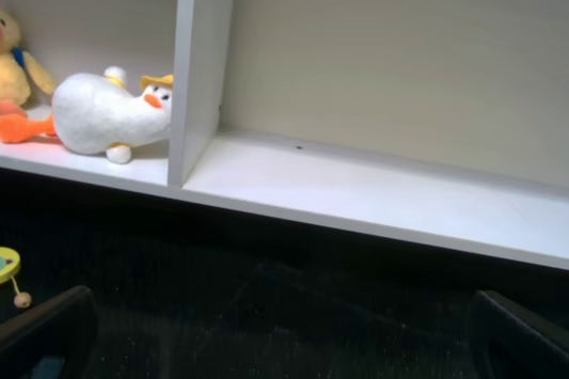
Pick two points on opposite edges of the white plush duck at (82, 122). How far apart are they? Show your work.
Real size ≈ 7.4 cm
Endpoints: (79, 152), (89, 74)
Size in pixels = √((89 − 79)² + (152 − 74)²) = 79 px
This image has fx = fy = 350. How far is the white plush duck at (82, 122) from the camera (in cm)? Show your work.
Depth = focal length × real size / size in pixels = 350 × 7.4 / 79 = 32.8 cm
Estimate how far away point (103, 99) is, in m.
0.31
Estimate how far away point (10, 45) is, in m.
0.39
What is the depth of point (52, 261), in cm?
33.1
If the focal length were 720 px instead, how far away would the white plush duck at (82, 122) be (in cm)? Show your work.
Depth = focal length × real size / size in pixels = 720 × 7.4 / 79 = 67.4 cm
